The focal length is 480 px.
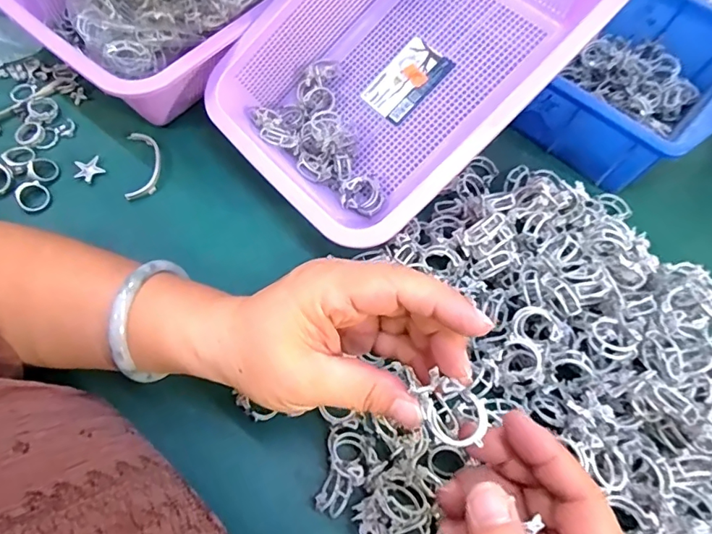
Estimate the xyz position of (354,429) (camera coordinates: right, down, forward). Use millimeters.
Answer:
(-3, 99, 314)

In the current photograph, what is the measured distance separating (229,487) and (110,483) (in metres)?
0.110

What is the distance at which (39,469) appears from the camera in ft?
0.627

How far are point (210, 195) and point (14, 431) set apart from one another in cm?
22.7

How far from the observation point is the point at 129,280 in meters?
0.252

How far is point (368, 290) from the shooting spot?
0.208m

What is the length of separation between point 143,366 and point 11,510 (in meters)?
0.092

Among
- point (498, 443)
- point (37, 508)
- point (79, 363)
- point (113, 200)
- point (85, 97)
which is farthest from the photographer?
point (85, 97)

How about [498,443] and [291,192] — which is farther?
[291,192]

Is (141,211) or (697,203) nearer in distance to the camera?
(141,211)

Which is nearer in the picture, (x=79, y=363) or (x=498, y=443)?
(x=498, y=443)

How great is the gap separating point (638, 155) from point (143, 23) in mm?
383

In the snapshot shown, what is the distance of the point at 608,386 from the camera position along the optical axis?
0.315 meters

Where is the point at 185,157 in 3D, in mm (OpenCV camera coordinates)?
(-145, -93, 388)

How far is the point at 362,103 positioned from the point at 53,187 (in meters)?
0.262

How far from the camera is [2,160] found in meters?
0.349

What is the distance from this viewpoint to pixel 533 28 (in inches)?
14.81

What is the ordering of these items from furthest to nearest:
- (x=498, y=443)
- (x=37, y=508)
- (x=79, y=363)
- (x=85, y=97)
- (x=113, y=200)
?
(x=85, y=97), (x=113, y=200), (x=79, y=363), (x=498, y=443), (x=37, y=508)

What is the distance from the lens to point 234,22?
349 mm

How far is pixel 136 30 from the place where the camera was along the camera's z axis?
33.6 centimetres

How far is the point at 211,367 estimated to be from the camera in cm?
23.8

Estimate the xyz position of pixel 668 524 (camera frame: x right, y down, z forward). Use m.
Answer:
(0.160, 0.132, 0.292)

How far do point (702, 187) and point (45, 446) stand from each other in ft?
1.665
